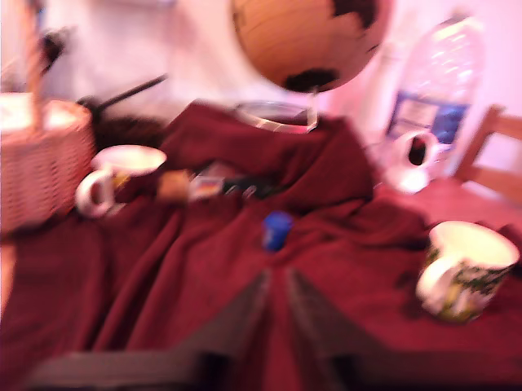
### Would turning the camera right swing it toward or away from the beige capsule at (x=173, y=186)?
away from

### If this photo were flipped top to bottom, would the cup at (x=466, y=269) appear to the right or left of the maroon mug at (x=109, y=175)?
right

### If the camera pans right, will the beige capsule at (x=173, y=186) drift toward the middle of the frame?
no

### Of the two ends of the x-interval covering the maroon mug at (x=109, y=175) and the cup at (x=466, y=269), which, right or left, is set by the maroon mug at (x=109, y=175)?
left

